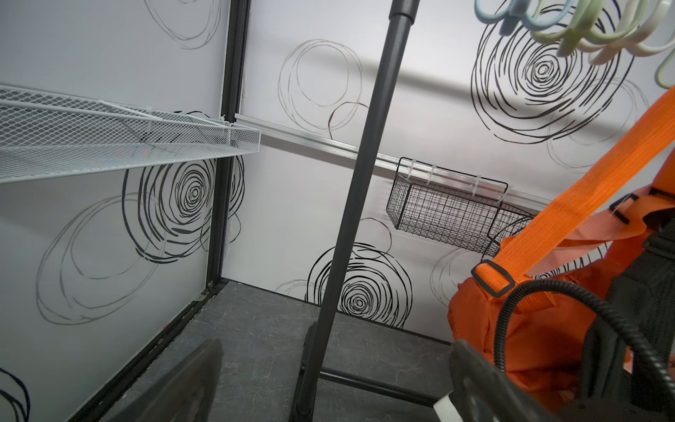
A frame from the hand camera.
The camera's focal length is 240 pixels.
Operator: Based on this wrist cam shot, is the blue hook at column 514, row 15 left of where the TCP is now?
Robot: No.
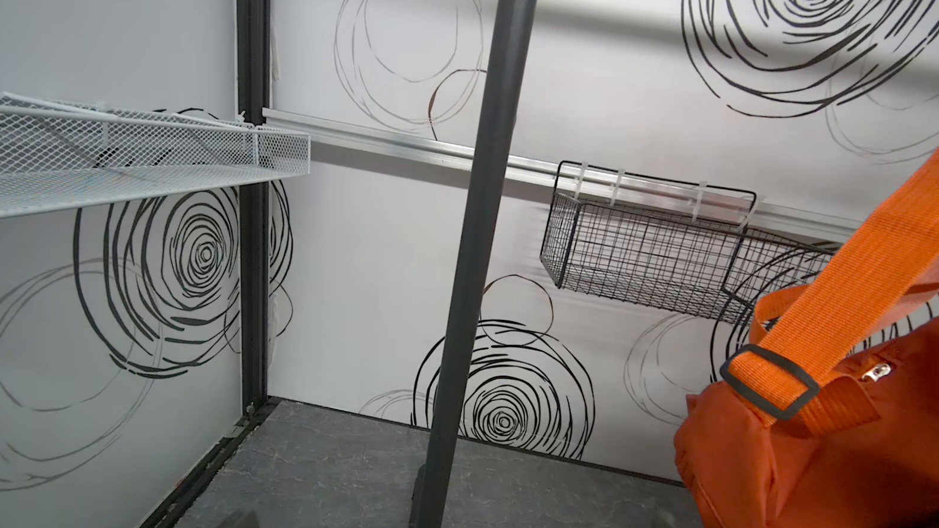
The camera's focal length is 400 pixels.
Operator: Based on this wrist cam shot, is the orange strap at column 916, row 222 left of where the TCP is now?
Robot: No.
